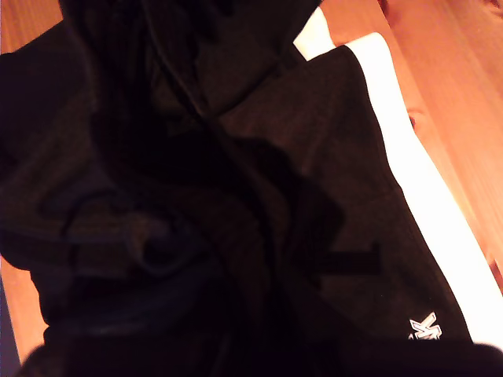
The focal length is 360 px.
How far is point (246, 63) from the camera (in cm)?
26.1
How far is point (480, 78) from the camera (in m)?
0.293
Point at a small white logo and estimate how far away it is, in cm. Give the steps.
Pixel: (423, 328)
Edges: (411, 325), (438, 325)
Size in pixels = 438 - 411 = 27 px
Actual size ≈ 1.8 cm
Distance from the camera = focal length * actual size / size in pixels = 360 * 1.8 / 27 = 24.0 cm
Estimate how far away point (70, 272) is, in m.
0.221
